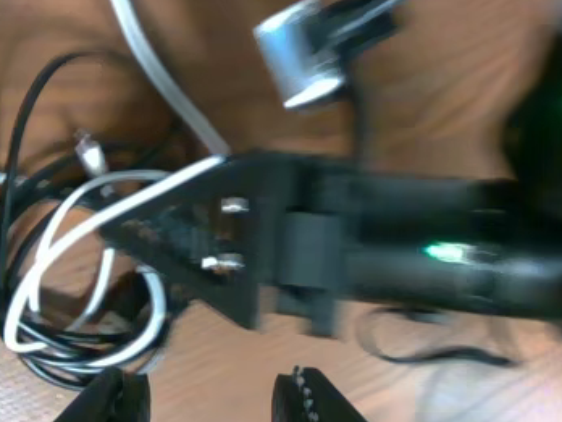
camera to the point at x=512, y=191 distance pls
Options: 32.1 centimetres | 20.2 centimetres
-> 20.2 centimetres
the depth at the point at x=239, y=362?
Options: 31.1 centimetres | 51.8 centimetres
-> 31.1 centimetres
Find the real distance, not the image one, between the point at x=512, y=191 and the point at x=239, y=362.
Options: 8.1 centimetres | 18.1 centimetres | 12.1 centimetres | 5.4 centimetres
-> 18.1 centimetres
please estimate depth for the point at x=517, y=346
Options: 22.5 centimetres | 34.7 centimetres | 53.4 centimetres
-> 53.4 centimetres
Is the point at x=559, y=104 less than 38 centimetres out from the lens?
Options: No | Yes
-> Yes
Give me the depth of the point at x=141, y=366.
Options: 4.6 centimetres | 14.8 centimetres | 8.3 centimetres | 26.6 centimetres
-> 26.6 centimetres
